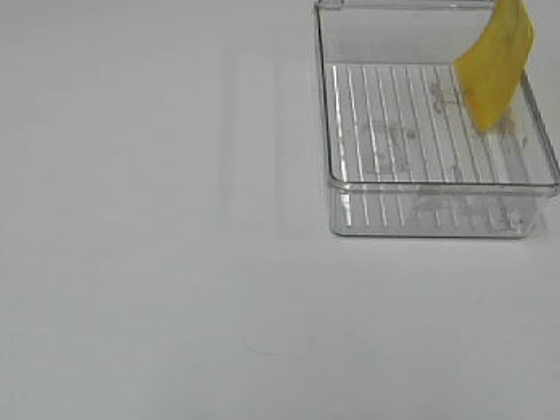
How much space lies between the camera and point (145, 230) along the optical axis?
1.559ft

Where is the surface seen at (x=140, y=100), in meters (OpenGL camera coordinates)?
(-0.097, 0.076, -0.557)

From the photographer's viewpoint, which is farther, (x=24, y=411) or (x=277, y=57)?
(x=277, y=57)

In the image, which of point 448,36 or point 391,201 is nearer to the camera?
point 391,201

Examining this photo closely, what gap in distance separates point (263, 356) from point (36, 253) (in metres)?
0.148

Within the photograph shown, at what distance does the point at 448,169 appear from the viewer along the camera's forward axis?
20.60 inches

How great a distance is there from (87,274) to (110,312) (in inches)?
1.22

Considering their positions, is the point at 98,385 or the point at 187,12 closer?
the point at 98,385

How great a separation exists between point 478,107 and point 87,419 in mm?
334

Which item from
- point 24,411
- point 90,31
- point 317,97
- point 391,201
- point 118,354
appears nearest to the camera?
point 24,411

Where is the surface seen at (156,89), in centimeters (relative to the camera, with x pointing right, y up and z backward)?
(-8.7, 8.6, -56.7)

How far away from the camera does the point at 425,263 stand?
0.468 metres

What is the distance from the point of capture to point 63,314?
0.431 m

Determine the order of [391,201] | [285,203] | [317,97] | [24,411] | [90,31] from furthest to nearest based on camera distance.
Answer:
[90,31] → [317,97] → [285,203] → [391,201] → [24,411]

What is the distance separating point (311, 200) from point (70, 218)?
14.8cm

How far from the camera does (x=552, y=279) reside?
0.463 meters

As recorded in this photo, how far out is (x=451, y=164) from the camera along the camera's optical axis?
52.7cm

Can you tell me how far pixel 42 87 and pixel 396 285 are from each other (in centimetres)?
28.8

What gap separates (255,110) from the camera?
0.556m

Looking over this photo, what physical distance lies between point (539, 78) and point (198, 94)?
0.252 meters

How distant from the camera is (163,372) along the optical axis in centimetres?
40.8

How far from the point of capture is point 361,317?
438 mm

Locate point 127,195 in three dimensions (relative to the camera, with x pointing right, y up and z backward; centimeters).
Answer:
(-9.5, 0.9, -49.4)
